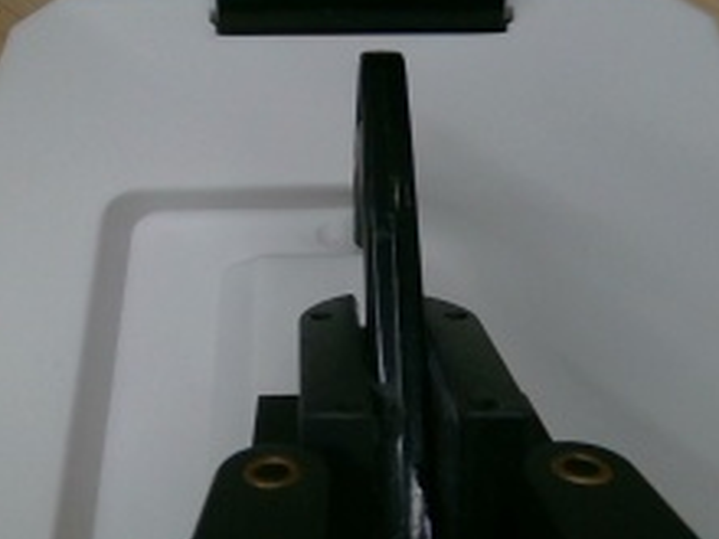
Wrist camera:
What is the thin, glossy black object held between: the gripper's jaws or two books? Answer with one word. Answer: Jaws
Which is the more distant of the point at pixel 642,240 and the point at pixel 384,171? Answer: The point at pixel 642,240.
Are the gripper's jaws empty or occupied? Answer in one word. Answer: Occupied
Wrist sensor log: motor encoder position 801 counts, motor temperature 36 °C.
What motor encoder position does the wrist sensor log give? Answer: The motor encoder position is 801 counts.
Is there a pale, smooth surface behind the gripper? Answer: Yes, a pale, smooth surface is behind the gripper.
